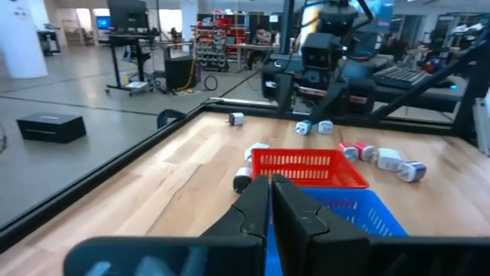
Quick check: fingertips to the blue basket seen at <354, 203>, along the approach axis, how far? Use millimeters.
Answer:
about 169 mm
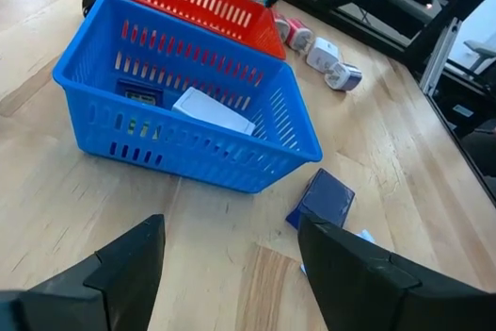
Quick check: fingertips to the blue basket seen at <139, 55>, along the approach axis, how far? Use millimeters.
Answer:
about 158 mm
